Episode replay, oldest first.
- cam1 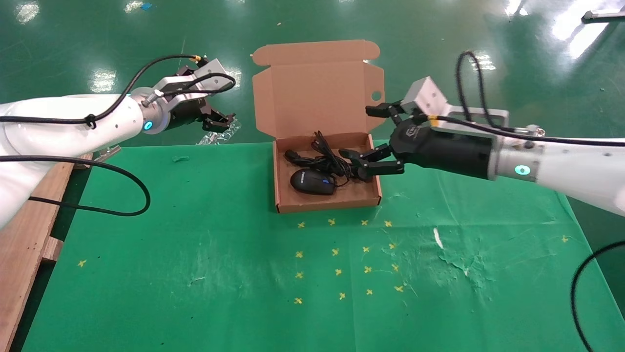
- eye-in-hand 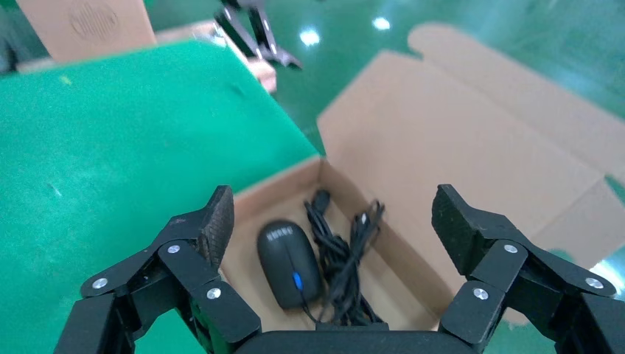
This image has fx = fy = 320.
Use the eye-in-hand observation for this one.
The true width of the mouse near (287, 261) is 57 mm.
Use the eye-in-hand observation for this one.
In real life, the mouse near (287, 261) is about 98 mm long.
